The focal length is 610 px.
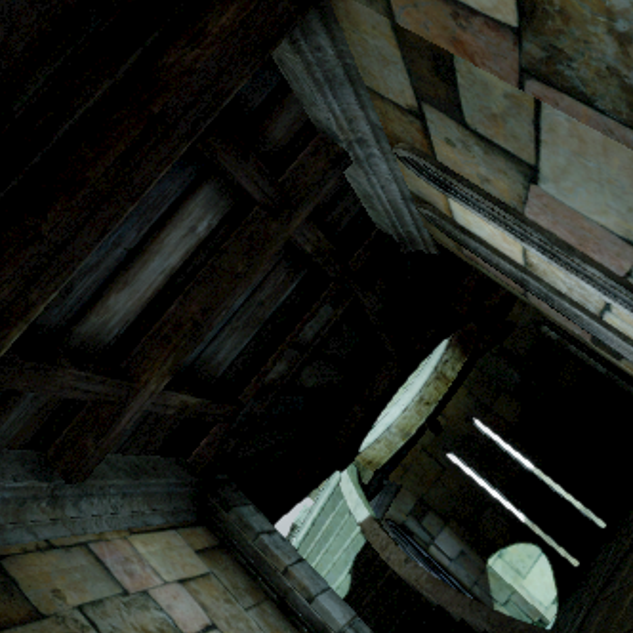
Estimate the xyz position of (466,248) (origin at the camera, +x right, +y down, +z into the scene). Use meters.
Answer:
(1.22, -0.56, 4.78)

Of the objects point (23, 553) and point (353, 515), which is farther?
point (353, 515)

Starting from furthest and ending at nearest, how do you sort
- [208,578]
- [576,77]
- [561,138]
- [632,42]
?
[208,578] > [561,138] > [576,77] > [632,42]

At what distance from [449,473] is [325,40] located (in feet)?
39.0

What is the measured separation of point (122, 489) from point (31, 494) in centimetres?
91

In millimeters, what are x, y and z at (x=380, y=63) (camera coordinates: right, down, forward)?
(331, -1290, 2954)

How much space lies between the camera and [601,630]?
8.41 meters

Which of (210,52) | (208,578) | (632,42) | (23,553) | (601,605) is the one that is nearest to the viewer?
(632,42)

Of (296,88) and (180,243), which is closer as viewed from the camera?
(296,88)

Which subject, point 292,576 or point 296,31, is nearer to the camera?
point 296,31

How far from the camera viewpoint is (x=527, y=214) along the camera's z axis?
10.8 feet

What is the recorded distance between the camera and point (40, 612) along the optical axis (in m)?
3.46

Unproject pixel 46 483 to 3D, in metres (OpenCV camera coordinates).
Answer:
(-1.65, 1.00, 4.13)

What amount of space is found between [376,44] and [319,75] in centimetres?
68

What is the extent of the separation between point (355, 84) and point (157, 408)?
2.74 m

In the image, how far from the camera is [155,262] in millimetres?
3982

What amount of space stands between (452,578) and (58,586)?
1155cm

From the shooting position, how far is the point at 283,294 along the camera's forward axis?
18.0 ft

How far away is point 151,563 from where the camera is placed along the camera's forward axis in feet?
14.9

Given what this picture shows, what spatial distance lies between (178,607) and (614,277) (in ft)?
11.3

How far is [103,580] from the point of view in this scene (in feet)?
13.2

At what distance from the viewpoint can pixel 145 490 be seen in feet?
16.8

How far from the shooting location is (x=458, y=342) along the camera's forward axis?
10826 mm
